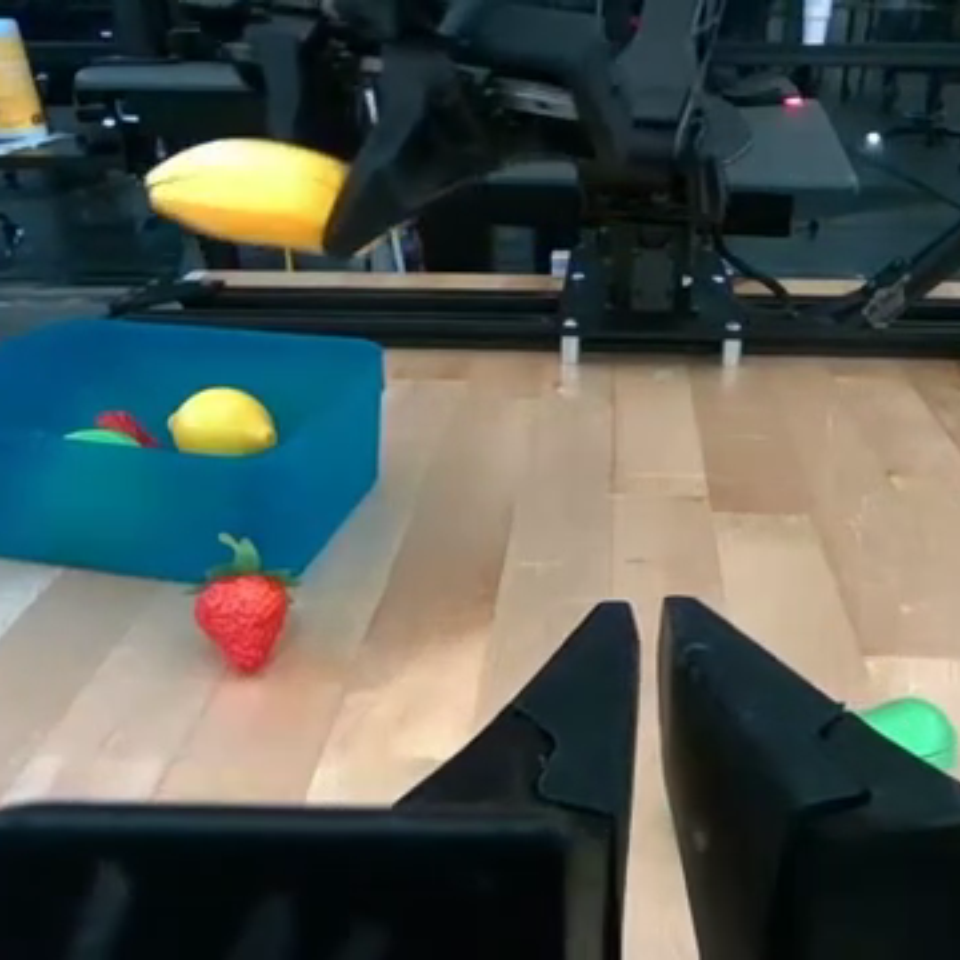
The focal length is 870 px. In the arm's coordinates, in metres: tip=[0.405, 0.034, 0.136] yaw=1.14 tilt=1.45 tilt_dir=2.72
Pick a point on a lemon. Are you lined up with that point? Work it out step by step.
Lemon: at (222, 422)
Where the gripper would land if lowered straight down: below the picture
Offset right in the picture ≈ -0.176 m
Offset up in the picture ≈ 0.283 m
Picture right, in the arm's axes = (cos(yaw), sin(yaw)) = (cos(1.14), sin(1.14)) = (0.418, 0.909)
Picture up, in the arm's axes = (-sin(yaw), cos(yaw)) = (-0.909, 0.418)
Move = offset right × picture right + offset up × picture up = -0.176 × (0.418, 0.909) + 0.283 × (-0.909, 0.418) = (-0.331, -0.042) m
Target = tip + move = (0.405, 0.034) + (-0.331, -0.042) = (0.074, -0.008) m
Distance to move = √((-0.331)² + (-0.042)²) = 0.334 m
Lined up (within 0.02 m)? 0.334 ≥ 0.02, so no
